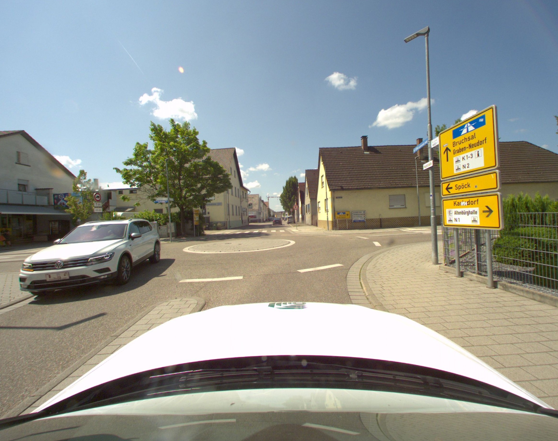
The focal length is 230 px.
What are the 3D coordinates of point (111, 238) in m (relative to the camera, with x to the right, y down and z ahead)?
(-4.36, 0.47, 6.18)

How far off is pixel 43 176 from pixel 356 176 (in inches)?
1253

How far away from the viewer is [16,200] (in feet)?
66.8

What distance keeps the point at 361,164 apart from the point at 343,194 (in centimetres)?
453

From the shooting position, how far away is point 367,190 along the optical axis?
864 inches

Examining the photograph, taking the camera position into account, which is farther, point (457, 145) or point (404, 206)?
point (404, 206)

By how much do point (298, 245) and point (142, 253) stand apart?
6.63m

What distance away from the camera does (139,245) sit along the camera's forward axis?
7.09m

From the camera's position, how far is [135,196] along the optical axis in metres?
35.7

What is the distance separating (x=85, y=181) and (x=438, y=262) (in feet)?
71.8

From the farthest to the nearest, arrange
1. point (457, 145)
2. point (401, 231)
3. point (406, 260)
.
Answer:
1. point (401, 231)
2. point (406, 260)
3. point (457, 145)

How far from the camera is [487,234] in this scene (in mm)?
9363

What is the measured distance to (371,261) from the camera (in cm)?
714

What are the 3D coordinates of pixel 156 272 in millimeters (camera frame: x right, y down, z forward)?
(-3663, 1531, 7086)

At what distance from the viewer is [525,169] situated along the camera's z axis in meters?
22.8

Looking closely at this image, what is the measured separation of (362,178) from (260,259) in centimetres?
1778

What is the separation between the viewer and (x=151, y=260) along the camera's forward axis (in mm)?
8643

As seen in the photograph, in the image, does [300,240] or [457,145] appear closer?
[457,145]

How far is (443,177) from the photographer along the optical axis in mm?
5279

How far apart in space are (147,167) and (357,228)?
20680mm

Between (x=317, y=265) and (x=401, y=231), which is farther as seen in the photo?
(x=401, y=231)

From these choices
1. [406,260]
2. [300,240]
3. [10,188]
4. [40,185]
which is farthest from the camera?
[40,185]

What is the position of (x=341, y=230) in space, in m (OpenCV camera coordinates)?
(5.71, 0.88, 20.90)
